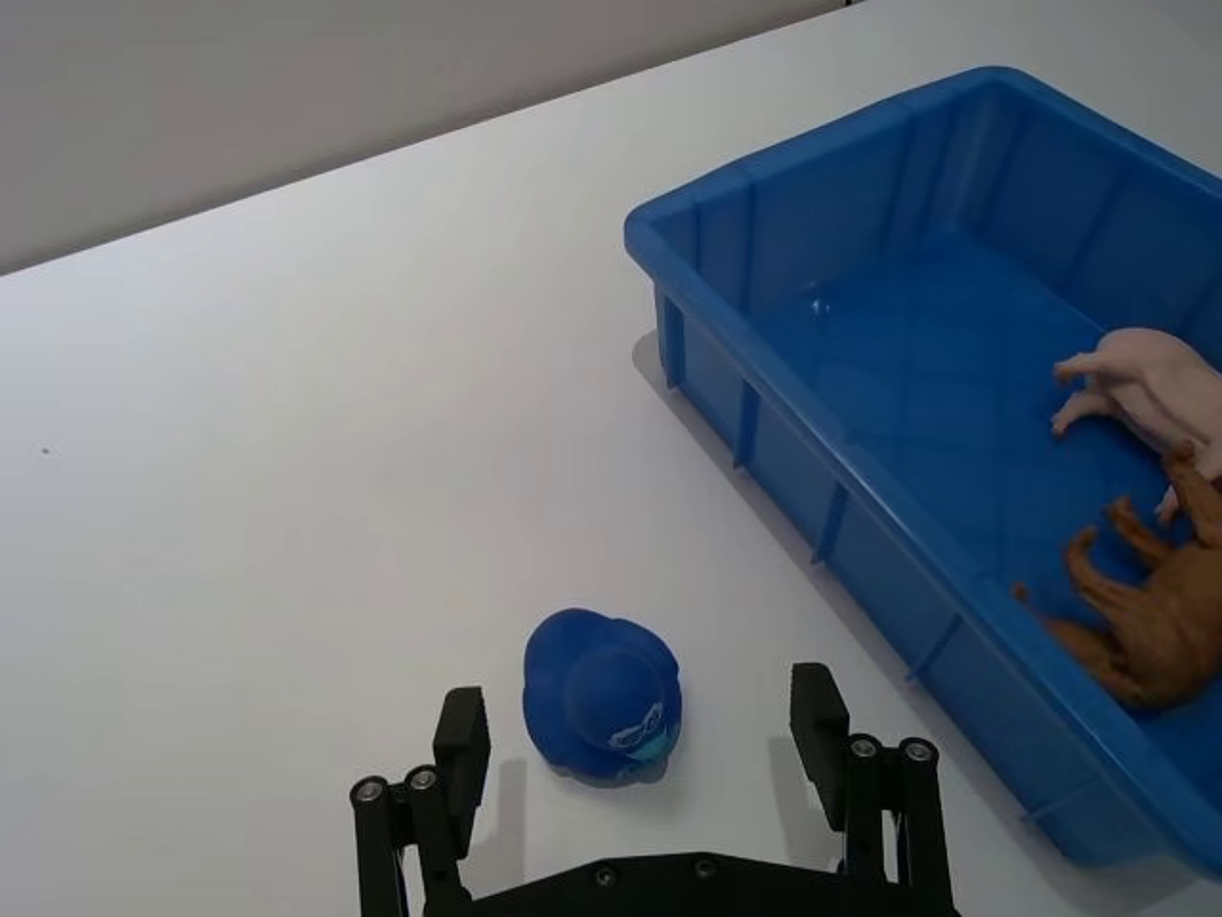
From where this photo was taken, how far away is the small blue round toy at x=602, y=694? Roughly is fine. About 7 in from the camera.
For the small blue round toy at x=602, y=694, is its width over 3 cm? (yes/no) Yes
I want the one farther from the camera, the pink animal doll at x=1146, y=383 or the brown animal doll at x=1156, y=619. It would be the pink animal doll.
